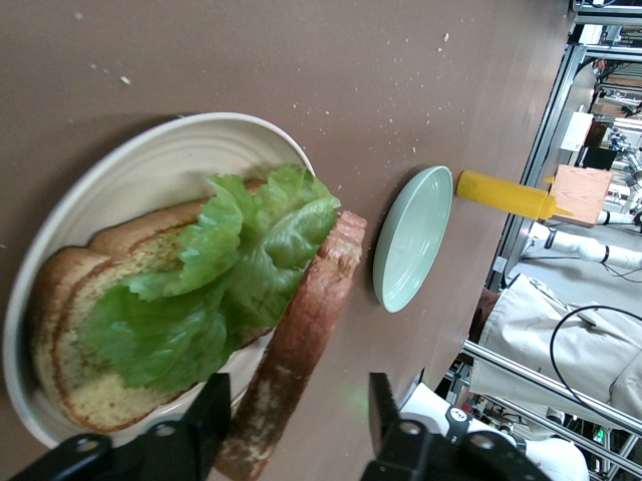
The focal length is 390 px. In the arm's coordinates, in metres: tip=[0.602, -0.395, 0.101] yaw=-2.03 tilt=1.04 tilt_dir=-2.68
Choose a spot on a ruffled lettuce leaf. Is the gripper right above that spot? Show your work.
Ruffled lettuce leaf: at (216, 281)
Going straight down, the gripper lands at: (196, 323)
Gap right in the picture ≈ 0.019 m
Gap up in the picture ≈ 0.014 m
Picture right, in the arm's axes = (cos(yaw), sin(yaw)) = (cos(-2.03), sin(-2.03)) = (-0.443, -0.896)
Picture up, in the arm's axes = (-sin(yaw), cos(yaw)) = (0.896, -0.443)
Move = gap right × picture right + gap up × picture up = 0.019 × (-0.443, -0.896) + 0.014 × (0.896, -0.443) = (0.004, -0.023) m
New position = tip + move = (0.602, -0.395) + (0.004, -0.023) = (0.606, -0.418) m
Distance to move = √(0.004² + (-0.023)²) = 0.023 m
Lined up (within 0.02 m)? 0.023 ≥ 0.02, so no
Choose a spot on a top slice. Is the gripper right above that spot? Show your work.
Top slice: at (300, 341)
Going straight down, the gripper lands at: (196, 323)
Gap right in the picture ≈ 0.006 m
Gap up in the picture ≈ 0.026 m (measured parallel to the ground, though from here the point appears below the landing spot)
Picture right, in the arm's axes = (cos(yaw), sin(yaw)) = (cos(-2.03), sin(-2.03)) = (-0.443, -0.896)
Picture up, in the arm's axes = (-sin(yaw), cos(yaw)) = (0.896, -0.443)
Move = gap right × picture right + gap up × picture up = 0.006 × (-0.443, -0.896) + 0.026 × (0.896, -0.443) = (0.021, -0.017) m
New position = tip + move = (0.602, -0.395) + (0.021, -0.017) = (0.623, -0.412) m
Distance to move = √(0.021² + (-0.017)²) = 0.027 m
Lined up (within 0.02 m)? 0.027 ≥ 0.02, so no
